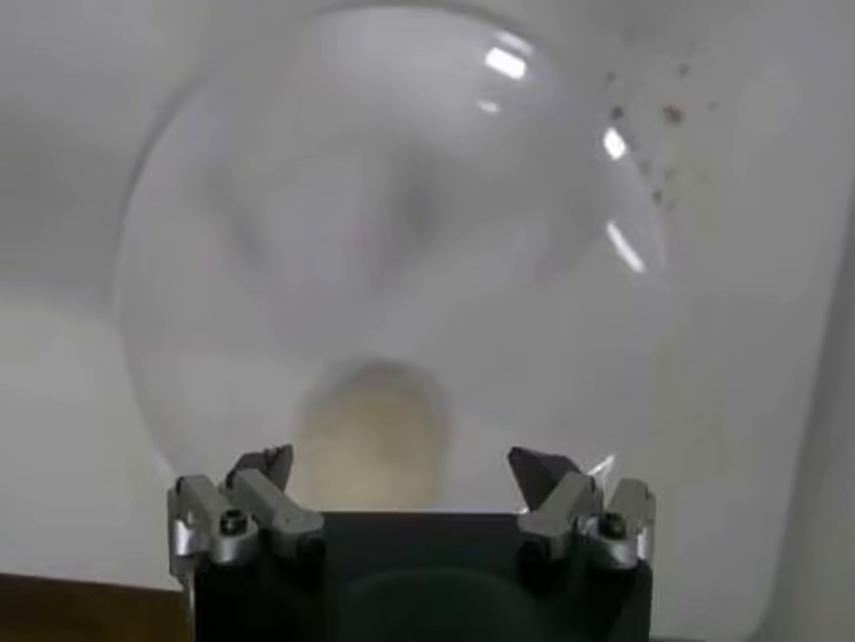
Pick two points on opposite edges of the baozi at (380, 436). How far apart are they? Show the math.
Physical span ≈ 9.2 cm
Edges: (295, 436), (449, 436)
Apparent span = 449 − 295 = 154 px
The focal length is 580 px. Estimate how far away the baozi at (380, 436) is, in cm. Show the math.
Distance = focal length × physical span ÷ apparent span = 580 × 9.2 ÷ 154 = 34.6 cm
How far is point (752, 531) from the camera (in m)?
0.401
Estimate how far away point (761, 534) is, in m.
0.402
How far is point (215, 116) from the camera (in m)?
0.297
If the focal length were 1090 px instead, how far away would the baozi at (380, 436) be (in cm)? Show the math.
Distance = focal length × physical span ÷ apparent span = 1090 × 9.2 ÷ 154 = 65.1 cm
